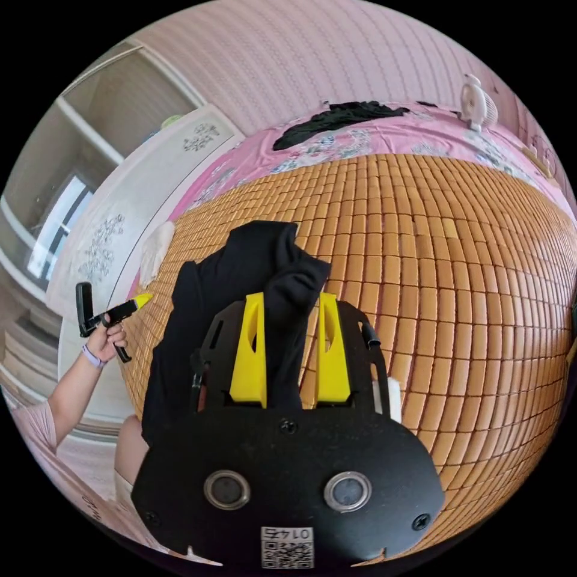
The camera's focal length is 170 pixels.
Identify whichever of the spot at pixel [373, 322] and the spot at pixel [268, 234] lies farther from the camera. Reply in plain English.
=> the spot at pixel [268, 234]
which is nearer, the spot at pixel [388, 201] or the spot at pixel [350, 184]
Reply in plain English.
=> The nearer one is the spot at pixel [388, 201].
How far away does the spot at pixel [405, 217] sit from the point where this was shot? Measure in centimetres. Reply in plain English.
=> Roughly 22.2 cm.
